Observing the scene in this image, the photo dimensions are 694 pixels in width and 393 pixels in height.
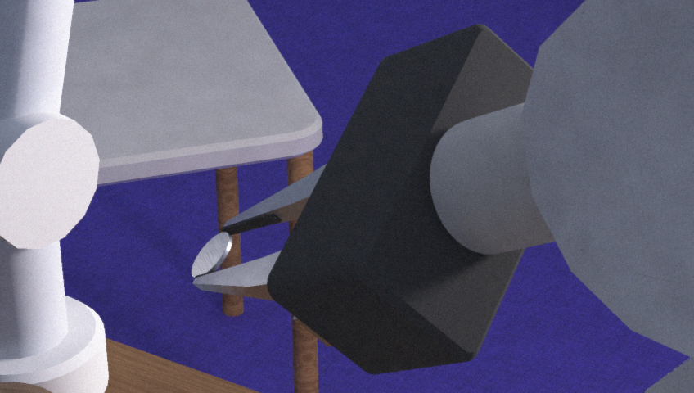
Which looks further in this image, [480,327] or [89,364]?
[89,364]

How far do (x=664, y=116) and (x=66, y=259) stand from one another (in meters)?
2.188

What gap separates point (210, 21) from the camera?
7.241ft

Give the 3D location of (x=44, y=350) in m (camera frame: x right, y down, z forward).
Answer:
(-0.147, 0.075, 0.918)

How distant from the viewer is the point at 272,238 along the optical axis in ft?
8.787

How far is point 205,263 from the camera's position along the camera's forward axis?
803mm

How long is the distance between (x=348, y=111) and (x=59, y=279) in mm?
2126

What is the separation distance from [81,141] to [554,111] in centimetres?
39.1

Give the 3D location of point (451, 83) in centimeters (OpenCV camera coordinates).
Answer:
(3.7, -4.0, 66.3)

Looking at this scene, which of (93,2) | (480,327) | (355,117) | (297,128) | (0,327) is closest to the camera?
(480,327)

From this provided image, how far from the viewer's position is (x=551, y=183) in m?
0.541

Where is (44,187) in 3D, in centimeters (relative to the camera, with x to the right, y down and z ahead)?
(-13.9, -0.4, 86.8)

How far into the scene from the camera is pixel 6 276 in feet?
2.923

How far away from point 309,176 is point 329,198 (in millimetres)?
93

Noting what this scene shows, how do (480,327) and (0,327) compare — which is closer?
(480,327)

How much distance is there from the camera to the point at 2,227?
85.7cm

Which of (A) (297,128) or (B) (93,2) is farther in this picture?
(B) (93,2)

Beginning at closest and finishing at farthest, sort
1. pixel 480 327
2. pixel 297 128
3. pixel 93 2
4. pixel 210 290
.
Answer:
1. pixel 480 327
2. pixel 210 290
3. pixel 297 128
4. pixel 93 2

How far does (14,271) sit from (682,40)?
47.6 cm

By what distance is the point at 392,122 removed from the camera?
67.4cm

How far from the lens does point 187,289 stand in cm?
256.1

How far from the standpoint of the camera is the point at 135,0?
2265 mm

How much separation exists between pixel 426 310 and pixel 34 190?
28.5 centimetres
